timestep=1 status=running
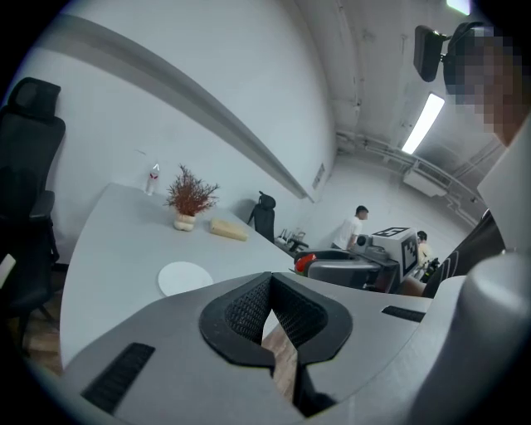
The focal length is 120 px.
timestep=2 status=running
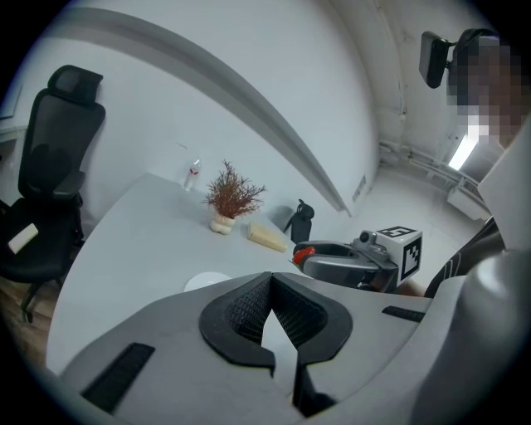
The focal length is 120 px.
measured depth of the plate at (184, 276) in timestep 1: 1ft
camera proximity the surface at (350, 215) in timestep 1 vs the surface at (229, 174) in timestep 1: the surface at (229, 174) in timestep 1
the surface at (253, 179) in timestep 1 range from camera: 5ft
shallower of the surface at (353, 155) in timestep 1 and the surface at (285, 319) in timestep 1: the surface at (285, 319) in timestep 1
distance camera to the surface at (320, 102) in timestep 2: 3ft
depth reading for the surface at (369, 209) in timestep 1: 9ft
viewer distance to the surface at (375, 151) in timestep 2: 7ft
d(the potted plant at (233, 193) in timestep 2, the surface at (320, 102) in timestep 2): 4ft
